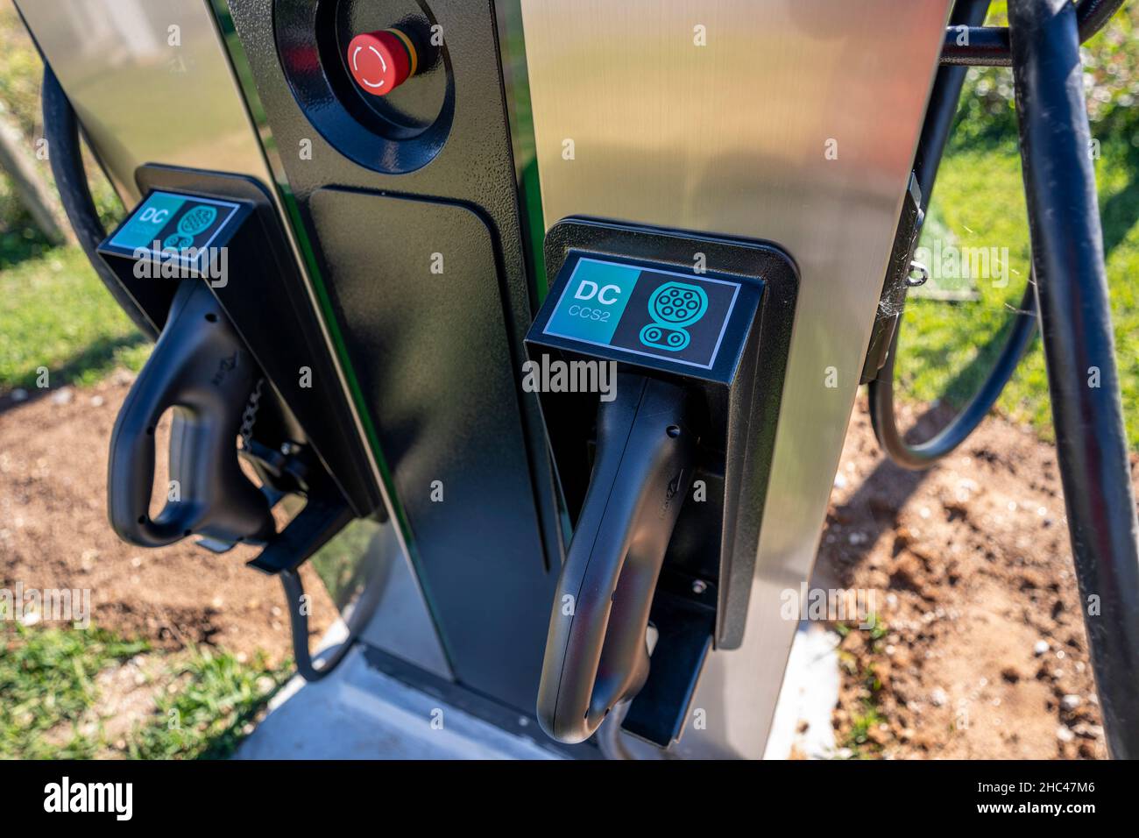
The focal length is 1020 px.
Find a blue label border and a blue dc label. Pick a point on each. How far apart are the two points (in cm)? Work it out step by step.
Blue label border: at (638, 280), depth: about 63.1 cm
Blue dc label: at (644, 310), depth: about 61.5 cm
Gap across the image: about 2.1 cm
Depth gap = 63.1 - 61.5 = 1.6 cm
Total distance = sqrt(gap across the image^2 + depth gap^2) = sqrt(2.1^2 + 1.6^2) = 2.6 cm
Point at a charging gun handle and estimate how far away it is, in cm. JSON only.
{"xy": [616, 557], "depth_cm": 61.2}
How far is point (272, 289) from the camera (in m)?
0.835
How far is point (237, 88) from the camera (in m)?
0.760
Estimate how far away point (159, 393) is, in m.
0.800
